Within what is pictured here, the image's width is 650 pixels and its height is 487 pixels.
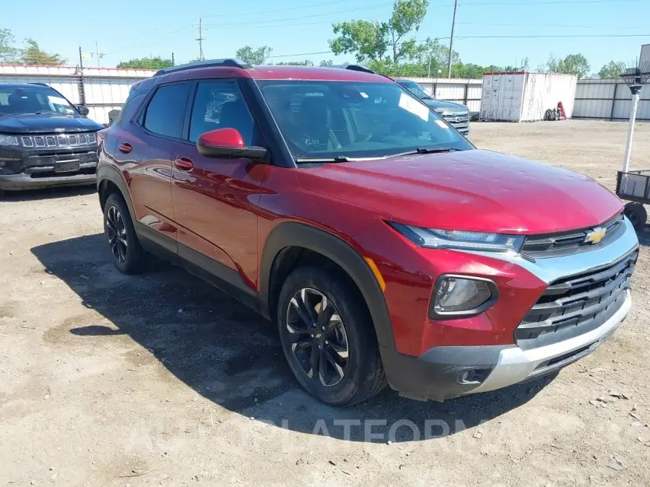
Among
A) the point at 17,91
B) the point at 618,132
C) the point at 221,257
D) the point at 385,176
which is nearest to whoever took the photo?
the point at 385,176

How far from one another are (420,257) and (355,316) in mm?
522

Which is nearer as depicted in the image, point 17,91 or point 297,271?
point 297,271

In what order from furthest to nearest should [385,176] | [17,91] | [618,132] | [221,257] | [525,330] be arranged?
[618,132] → [17,91] → [221,257] → [385,176] → [525,330]

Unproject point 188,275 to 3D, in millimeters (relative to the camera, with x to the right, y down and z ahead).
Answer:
(-1360, 315, 5478)

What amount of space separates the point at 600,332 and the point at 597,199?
28.0 inches

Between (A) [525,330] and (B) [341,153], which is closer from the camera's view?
(A) [525,330]

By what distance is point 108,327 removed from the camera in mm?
4297

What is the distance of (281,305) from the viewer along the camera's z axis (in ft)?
10.8

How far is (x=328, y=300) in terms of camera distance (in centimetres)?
292

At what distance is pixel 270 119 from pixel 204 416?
1.81 meters

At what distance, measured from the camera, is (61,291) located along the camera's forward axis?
5.07 m

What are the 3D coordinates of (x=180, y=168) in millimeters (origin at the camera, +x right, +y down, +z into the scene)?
(-1069, -557, 4080)

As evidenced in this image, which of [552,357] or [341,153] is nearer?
[552,357]

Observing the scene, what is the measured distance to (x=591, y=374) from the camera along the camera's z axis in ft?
11.6

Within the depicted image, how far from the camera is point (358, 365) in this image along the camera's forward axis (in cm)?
281

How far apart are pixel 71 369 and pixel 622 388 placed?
3515 mm

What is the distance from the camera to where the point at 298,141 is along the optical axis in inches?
133

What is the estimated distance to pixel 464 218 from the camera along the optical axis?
253cm

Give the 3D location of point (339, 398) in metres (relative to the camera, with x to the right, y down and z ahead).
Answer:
(0.08, 0.85, 3.02)

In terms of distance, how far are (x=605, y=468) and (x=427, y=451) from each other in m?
0.85

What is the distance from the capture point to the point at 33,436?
9.70ft

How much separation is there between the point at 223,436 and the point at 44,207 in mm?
7081
